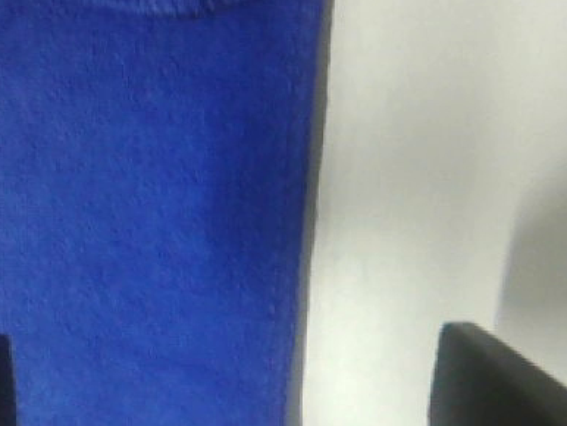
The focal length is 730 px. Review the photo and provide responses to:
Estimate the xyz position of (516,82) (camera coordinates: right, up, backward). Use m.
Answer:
(0.039, 0.022, -0.128)

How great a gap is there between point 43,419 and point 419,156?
0.418 feet

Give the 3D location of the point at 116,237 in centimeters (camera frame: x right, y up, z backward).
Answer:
(-3.9, -0.6, -17.2)

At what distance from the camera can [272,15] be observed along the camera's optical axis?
140 millimetres

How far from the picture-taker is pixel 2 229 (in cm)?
18.5

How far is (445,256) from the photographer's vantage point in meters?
0.143

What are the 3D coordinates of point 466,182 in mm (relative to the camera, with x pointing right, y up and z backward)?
(33, 6, -136)

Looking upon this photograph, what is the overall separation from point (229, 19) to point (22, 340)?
10.6cm

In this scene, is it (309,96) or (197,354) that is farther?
(197,354)

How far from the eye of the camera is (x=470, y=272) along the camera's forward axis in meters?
0.141

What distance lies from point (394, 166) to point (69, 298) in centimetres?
9.1

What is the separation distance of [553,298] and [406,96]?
0.146 feet

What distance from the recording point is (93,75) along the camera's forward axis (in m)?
0.160

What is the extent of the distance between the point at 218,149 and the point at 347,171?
1.10 inches

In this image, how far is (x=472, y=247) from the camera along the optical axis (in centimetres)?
14.0

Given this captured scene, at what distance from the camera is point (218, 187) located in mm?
157

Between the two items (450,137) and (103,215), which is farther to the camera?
(103,215)

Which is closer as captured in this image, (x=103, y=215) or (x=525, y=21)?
(x=525, y=21)

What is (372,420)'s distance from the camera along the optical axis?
16.2cm

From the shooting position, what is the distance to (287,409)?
16.9 cm

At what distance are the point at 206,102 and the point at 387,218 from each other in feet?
0.144
